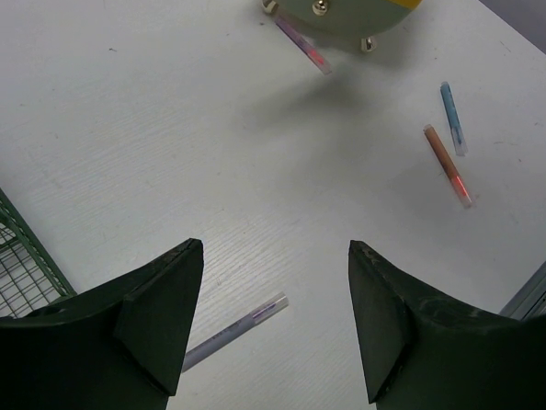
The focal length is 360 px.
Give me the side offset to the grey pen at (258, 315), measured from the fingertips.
Best guess: 2.2 cm to the left.
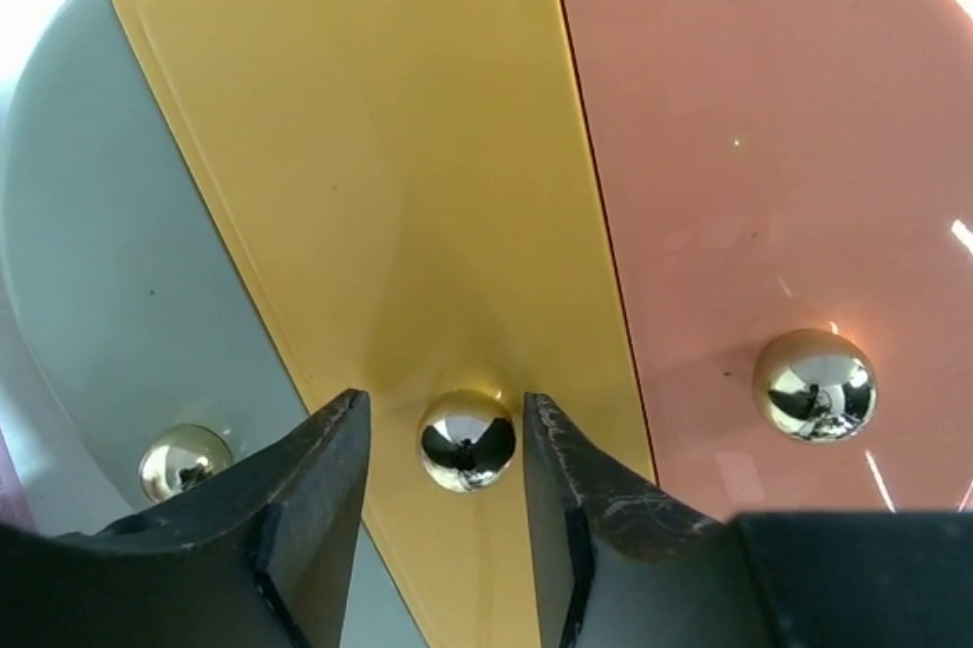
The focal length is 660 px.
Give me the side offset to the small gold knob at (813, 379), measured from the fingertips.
Best guess: 7.3 cm to the right.
